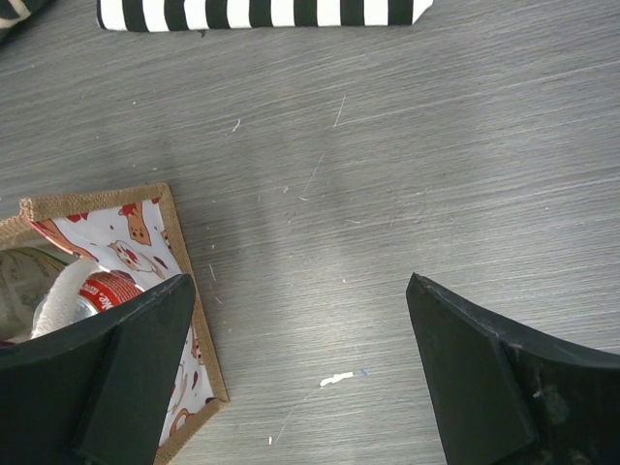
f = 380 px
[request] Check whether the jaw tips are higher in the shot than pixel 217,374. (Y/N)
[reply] Y
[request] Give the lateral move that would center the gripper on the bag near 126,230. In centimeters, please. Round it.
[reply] 13 cm left
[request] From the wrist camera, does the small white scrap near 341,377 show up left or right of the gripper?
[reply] right
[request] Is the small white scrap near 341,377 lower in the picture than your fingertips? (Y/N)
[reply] Y
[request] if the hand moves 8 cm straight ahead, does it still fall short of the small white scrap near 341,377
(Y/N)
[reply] N
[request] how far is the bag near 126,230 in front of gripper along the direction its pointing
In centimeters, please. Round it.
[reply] about 10 cm
